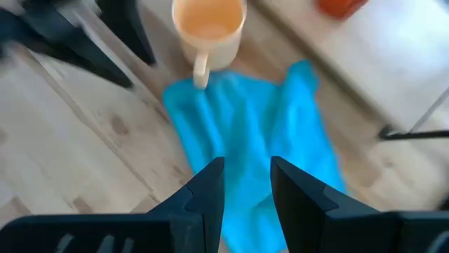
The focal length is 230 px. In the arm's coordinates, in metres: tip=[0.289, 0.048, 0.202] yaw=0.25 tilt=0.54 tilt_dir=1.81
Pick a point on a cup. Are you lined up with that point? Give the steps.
Cup: at (208, 20)
Where the gripper would land: (236, 167)
Offset right in the picture ≈ -0.039 m
Offset up in the picture ≈ 0.206 m
Picture right, in the arm's axes = (cos(yaw), sin(yaw)) = (cos(0.25), sin(0.25)) = (0.969, 0.247)
Picture up, in the arm's axes = (-sin(yaw), cos(yaw)) = (-0.247, 0.969)
Move = offset right × picture right + offset up × picture up = -0.039 × (0.969, 0.247) + 0.206 × (-0.247, 0.969) = (-0.089, 0.190) m
Goal = tip + move = (0.289, 0.048) + (-0.089, 0.190) = (0.200, 0.238) m
Distance to move = √((-0.089)² + 0.190²) = 0.210 m
Lined up (within 0.02 m)? 0.210 ≥ 0.02, so no
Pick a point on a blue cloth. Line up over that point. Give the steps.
Blue cloth: at (247, 120)
Where the gripper would land: (236, 167)
Offset right in the picture ≈ 0.017 m
Offset up in the picture ≈ 0.067 m
Picture right, in the arm's axes = (cos(yaw), sin(yaw)) = (cos(0.25), sin(0.25)) = (0.969, 0.247)
Picture up, in the arm's axes = (-sin(yaw), cos(yaw)) = (-0.247, 0.969)
Move = offset right × picture right + offset up × picture up = 0.017 × (0.969, 0.247) + 0.067 × (-0.247, 0.969) = (0.000, 0.069) m
Goal = tip + move = (0.289, 0.048) + (0.000, 0.069) = (0.289, 0.117) m
Distance to move = √(0.000² + 0.069²) = 0.069 m
Lined up to begin with (within 0.02 m)? 0.069 ≥ 0.02, so no
